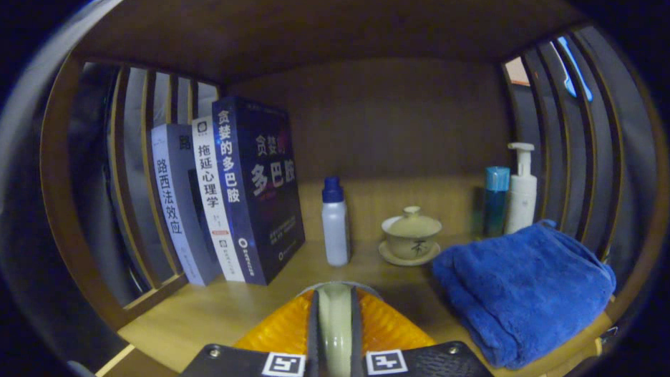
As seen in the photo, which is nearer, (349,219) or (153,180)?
(153,180)

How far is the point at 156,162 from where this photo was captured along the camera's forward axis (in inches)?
9.33

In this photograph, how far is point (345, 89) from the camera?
372mm

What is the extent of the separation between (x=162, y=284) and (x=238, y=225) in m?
0.153

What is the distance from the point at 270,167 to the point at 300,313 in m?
0.251

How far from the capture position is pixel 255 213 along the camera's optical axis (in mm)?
270

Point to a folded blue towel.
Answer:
(523, 290)

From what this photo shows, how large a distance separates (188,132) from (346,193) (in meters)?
0.277

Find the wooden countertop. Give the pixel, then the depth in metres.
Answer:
(208, 315), 0.196 metres

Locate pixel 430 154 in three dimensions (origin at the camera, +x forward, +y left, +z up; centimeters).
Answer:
(37.4, -16.2, 6.8)

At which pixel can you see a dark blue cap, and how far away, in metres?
(333, 192), 0.305 metres

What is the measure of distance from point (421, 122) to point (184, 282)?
0.469 m

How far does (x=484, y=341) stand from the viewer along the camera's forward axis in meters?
0.116

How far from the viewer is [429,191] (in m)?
0.385

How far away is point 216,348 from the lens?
0.184 feet

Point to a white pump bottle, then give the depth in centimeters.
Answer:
(521, 190), 26.7 centimeters

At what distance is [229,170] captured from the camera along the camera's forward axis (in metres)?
0.251

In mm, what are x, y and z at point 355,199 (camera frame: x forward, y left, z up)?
(406, -35, -21)

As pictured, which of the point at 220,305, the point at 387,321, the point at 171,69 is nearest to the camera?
the point at 387,321

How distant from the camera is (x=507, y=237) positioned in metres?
0.213

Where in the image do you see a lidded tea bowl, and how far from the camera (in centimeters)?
(411, 229), 28.7 centimeters

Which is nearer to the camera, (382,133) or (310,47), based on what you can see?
(310,47)
